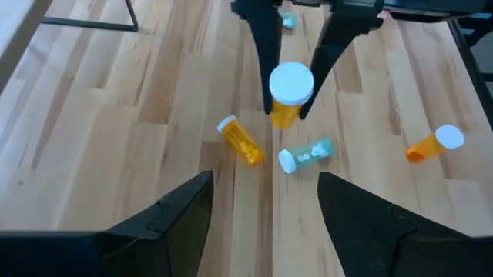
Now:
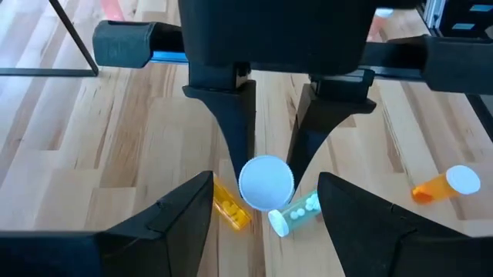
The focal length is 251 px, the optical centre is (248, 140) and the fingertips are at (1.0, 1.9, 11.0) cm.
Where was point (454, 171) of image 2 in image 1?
[443, 129]
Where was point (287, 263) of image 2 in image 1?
[291, 196]
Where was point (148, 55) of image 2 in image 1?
out of view
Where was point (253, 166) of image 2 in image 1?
[279, 72]
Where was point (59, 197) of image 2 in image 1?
[105, 126]
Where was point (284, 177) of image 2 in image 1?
[307, 82]
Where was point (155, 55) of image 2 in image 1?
out of view
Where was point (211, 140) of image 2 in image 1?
[233, 92]
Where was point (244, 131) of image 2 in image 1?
[275, 46]
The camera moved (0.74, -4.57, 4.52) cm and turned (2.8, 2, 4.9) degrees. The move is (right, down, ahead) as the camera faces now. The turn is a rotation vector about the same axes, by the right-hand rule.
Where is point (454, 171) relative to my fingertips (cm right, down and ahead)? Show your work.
In image 1: (443, 129)
Lens distortion: small
Without the rotation = (443, 129) rotated by (-2.8, -2, -4.9) degrees = (428, 126)
Shift in y = 126 − 171 = -45 px
Pixels from centre = 126 − 140 = -14 px
Depth = (focal length × move down − pixels from centre × move ahead) / shift = (251 × (-4.57) − (-14) × 4.52) / (-45) = (-1147.07 − (-63.28)) / (-45) = -1083.79 / (-45) = 24.1 cm
Right of the camera ≈ 20.2 cm
Down from the camera ≈ 3.0 cm
Offset = (right, down, depth) − fingertips = (20.2, 3.0, 24.1) − (1.0, 1.9, 11.0) = (19.2, 1.1, 13.1) cm
Would the fingertips close on that exact spot? no
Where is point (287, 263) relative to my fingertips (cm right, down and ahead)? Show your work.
In image 1: (291, 196)
Lens distortion: small
Without the rotation = (291, 196) rotated by (-2.8, -2, -4.9) degrees = (288, 205)
Shift in y = 205 − 263 = -58 px
Pixels from centre = 205 − 140 = 65 px
Depth = (focal length × move down − pixels from centre × move ahead) / shift = (251 × (-4.57) − 65 × 4.52) / (-58) = (-1147.07 − 293.8) / (-58) = -1440.87 / (-58) = 24.8 cm
Right of the camera ≈ 3.9 cm
Down from the camera ≈ 12.3 cm
Offset = (right, down, depth) − fingertips = (3.9, 12.3, 24.8) − (1.0, 1.9, 11.0) = (2.9, 10.4, 13.8) cm
Would the fingertips close on that exact spot? no
